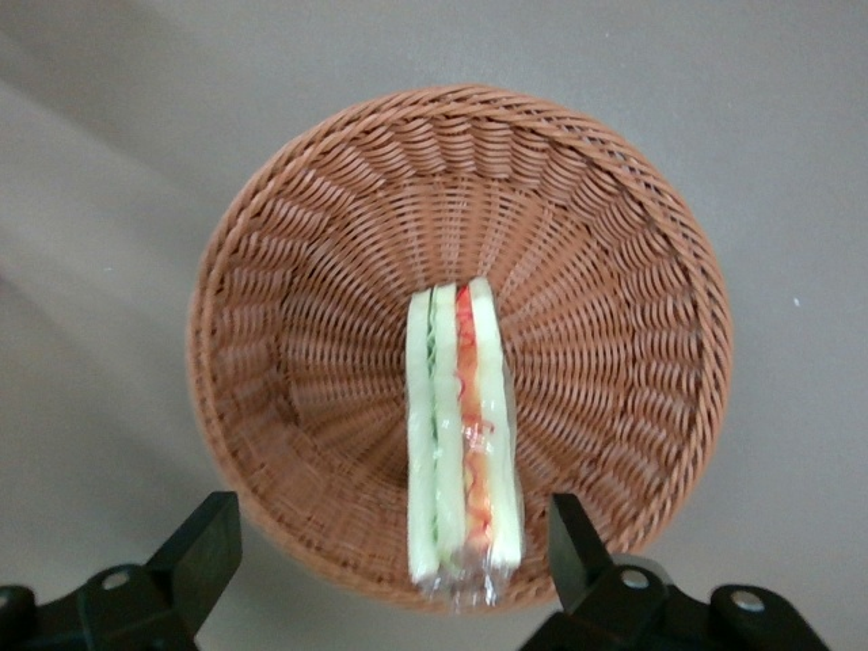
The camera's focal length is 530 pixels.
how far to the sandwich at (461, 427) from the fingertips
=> 9.1 centimetres
